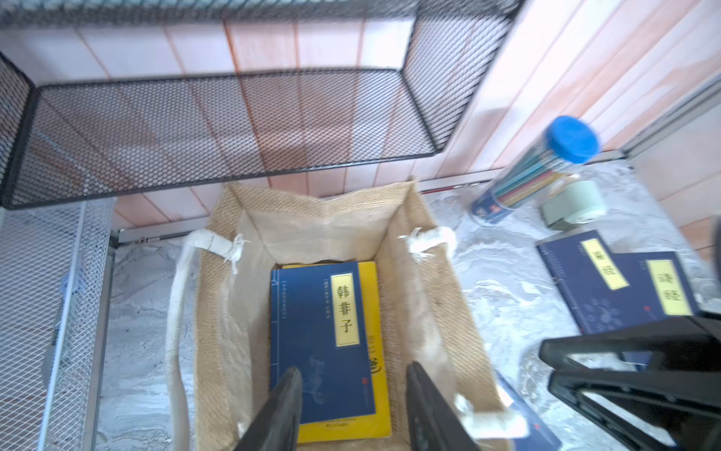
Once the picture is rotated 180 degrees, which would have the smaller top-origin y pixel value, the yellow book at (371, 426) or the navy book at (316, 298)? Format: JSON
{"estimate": "the yellow book"}

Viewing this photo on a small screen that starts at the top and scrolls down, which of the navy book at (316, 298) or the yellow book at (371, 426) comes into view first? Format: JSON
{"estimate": "the navy book"}

